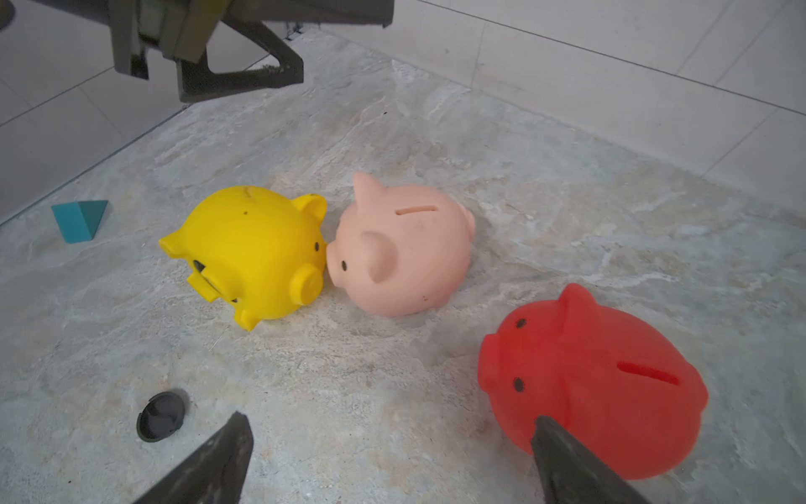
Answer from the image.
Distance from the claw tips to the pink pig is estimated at 0.127 m.
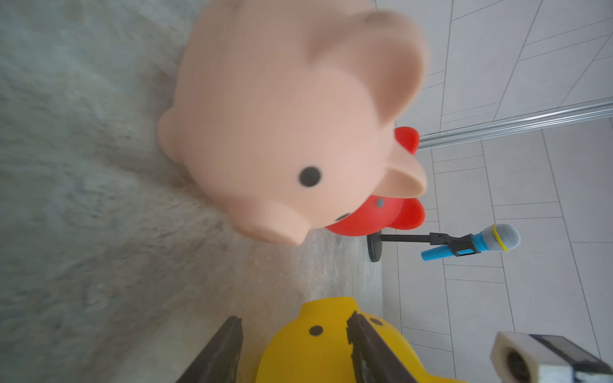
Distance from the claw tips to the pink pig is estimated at 0.091 m.
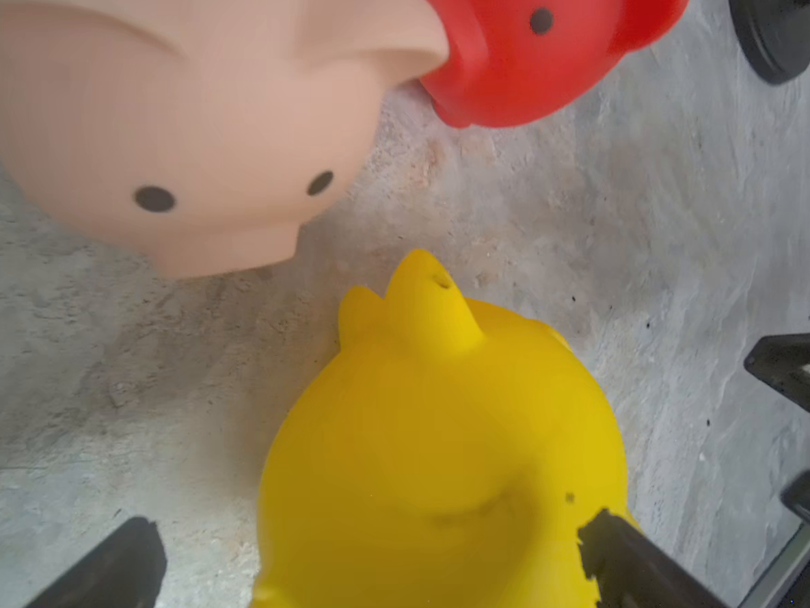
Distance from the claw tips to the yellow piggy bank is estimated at 0.021 m.
